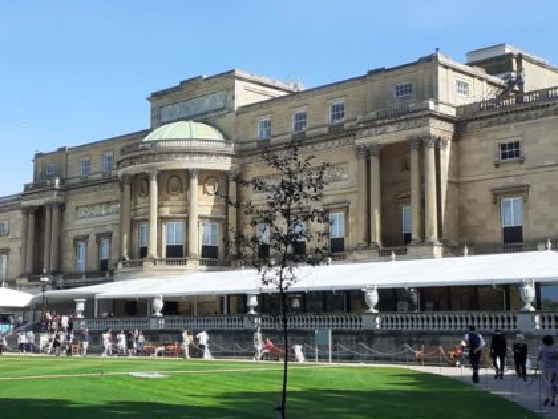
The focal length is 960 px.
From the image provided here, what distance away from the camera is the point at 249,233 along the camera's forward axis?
6329 centimetres

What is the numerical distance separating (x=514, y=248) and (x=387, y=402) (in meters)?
32.9

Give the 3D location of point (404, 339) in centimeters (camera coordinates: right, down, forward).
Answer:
(522, 544, 4102)

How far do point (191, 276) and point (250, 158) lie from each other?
1088 centimetres

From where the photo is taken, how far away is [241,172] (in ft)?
218

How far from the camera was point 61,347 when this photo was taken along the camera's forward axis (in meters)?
52.6

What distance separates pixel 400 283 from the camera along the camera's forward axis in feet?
145

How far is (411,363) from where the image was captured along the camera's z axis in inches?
1574

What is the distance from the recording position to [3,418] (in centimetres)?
1615

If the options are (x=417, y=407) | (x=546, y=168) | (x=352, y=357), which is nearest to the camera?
(x=417, y=407)

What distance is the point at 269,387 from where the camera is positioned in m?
25.0

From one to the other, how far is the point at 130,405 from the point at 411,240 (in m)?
38.1

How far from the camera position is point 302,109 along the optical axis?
6513 cm

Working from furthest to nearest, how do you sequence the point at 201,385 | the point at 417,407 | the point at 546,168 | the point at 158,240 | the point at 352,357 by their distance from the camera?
the point at 158,240 > the point at 546,168 > the point at 352,357 > the point at 201,385 > the point at 417,407

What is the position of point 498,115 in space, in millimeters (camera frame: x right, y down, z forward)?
(12296, -5311, 55319)

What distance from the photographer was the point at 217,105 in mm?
71114

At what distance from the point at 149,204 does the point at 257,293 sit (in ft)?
62.1

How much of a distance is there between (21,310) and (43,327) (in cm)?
1417

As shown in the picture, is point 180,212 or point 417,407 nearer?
point 417,407

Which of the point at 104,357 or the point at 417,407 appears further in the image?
the point at 104,357

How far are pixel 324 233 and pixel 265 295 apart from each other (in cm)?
3836

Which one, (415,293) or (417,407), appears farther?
(415,293)

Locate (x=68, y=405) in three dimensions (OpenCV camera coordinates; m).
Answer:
(-4.13, 3.84, 18.74)
